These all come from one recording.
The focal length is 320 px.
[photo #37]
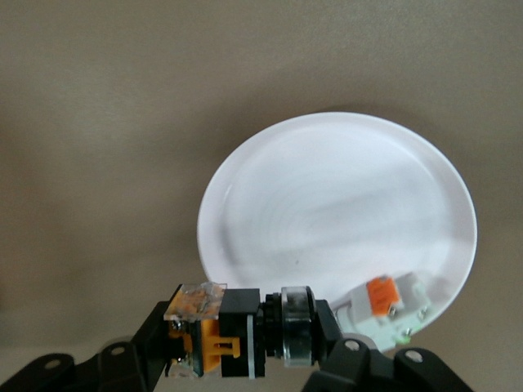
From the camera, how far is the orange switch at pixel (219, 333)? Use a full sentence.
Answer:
From where the picture was taken, the orange switch at pixel (219, 333) is about 12.7 cm away.
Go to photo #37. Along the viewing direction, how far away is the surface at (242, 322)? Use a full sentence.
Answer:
Along the camera's viewing axis, the surface at (242, 322) is 12.7 cm out.
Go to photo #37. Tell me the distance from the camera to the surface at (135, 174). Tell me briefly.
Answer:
The depth of the surface at (135, 174) is 24.2 cm.
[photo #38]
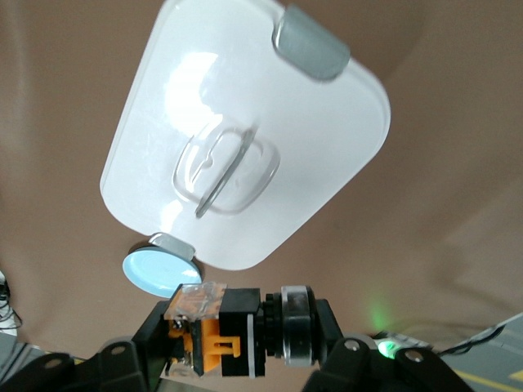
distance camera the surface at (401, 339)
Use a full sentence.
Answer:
From the viewpoint of this photo, the surface at (401, 339) is 85.3 cm away.
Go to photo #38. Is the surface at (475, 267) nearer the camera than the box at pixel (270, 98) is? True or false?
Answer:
False
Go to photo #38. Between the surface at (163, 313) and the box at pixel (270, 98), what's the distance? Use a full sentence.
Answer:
Measured in 3D, the distance from the surface at (163, 313) to the box at pixel (270, 98) is 21.2 cm.
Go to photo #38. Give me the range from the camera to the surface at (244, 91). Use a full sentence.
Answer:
As far as I can tell, the surface at (244, 91) is 28.7 cm from the camera.
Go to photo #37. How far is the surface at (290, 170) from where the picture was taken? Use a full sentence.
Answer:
Looking through the camera, the surface at (290, 170) is about 21.4 cm away.
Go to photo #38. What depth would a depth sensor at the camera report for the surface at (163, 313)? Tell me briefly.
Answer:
The surface at (163, 313) sits 14.0 cm from the camera.
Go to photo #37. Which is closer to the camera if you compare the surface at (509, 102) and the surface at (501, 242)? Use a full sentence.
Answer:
Out of the surface at (509, 102) and the surface at (501, 242), closest to the camera is the surface at (509, 102).
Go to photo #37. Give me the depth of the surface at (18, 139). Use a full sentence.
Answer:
The estimated depth of the surface at (18, 139) from the camera is 24.7 cm.
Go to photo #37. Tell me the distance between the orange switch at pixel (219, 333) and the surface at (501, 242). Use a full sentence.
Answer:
Between the orange switch at pixel (219, 333) and the surface at (501, 242), the distance is 20.2 cm.
